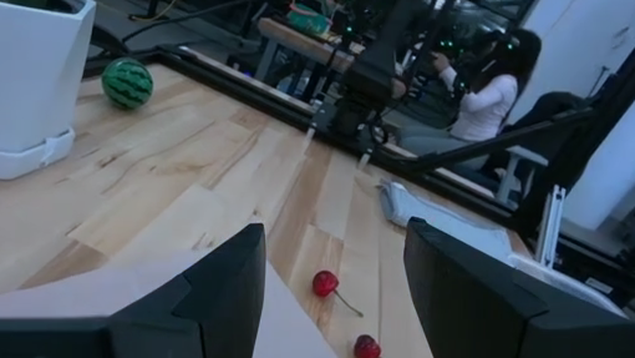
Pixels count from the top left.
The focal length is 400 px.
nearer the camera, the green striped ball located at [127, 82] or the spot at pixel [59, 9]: The spot at pixel [59, 9].
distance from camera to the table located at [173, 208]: 37.8 centimeters.
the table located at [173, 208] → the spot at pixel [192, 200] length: 2.8 centimeters.
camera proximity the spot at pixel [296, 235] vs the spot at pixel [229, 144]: The spot at pixel [296, 235].
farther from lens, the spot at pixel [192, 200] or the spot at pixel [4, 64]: The spot at pixel [192, 200].
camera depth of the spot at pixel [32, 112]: 29.9 centimeters.
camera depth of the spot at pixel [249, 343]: 8.7 centimeters.
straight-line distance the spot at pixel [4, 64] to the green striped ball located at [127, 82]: 22.1 centimeters.
